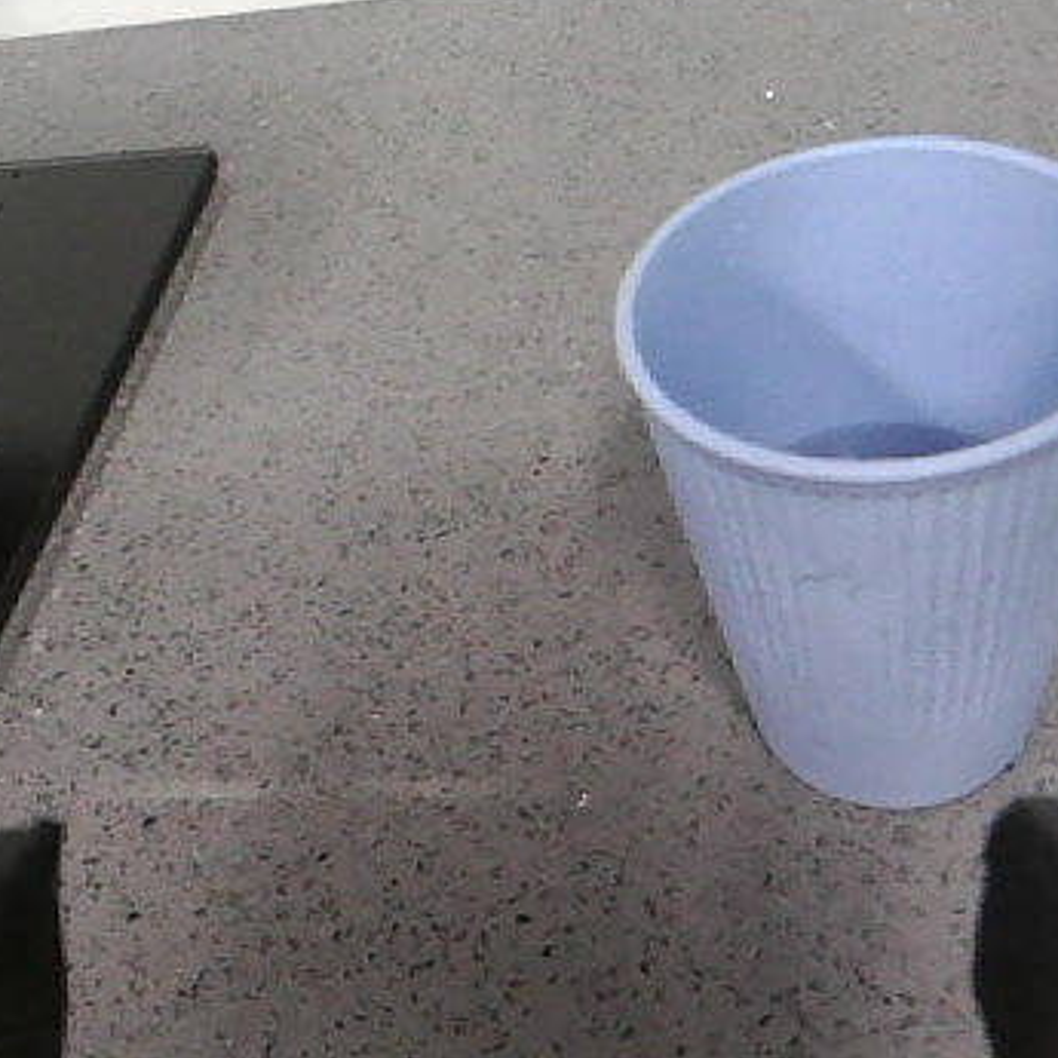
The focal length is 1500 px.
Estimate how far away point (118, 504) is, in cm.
39.8
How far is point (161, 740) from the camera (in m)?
0.339
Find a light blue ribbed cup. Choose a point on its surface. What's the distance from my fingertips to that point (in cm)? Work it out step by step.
Where the fingertips would meet: pixel (538, 921), depth ~ 11.7 cm
Light blue ribbed cup: pixel (890, 338), depth ~ 27.8 cm
Ahead = object depth - fingertip depth = 27.8 - 11.7 = 16.1 cm
Right of the fingertips ~ 6.6 cm
Down from the fingertips ~ -6.4 cm
Distance = sqrt(ahead**2 + right**2 + down**2) = sqrt(16.1**2 + 6.6**2 + (-6.4)**2) = 18.5 cm
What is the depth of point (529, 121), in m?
0.488
